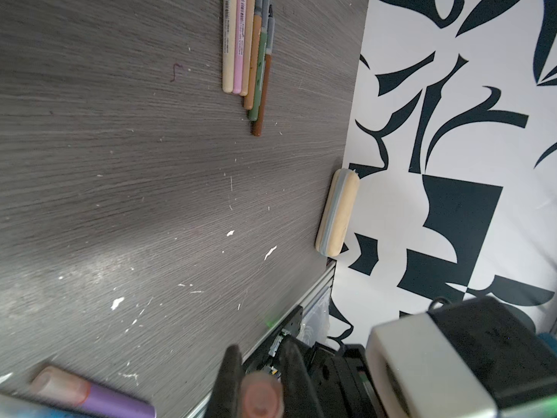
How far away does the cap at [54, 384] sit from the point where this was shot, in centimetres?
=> The depth is 17.4 centimetres.
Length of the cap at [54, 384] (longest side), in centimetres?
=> I'd put the cap at [54, 384] at 3.7 centimetres.
